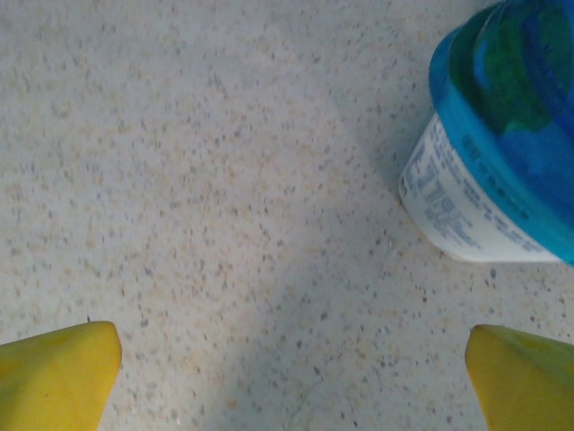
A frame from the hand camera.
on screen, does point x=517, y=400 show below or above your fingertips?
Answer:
below
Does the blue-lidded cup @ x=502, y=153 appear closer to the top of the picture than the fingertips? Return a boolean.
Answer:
true
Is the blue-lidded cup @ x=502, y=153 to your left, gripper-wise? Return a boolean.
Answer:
false
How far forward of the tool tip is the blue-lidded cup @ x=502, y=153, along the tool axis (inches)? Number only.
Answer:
1
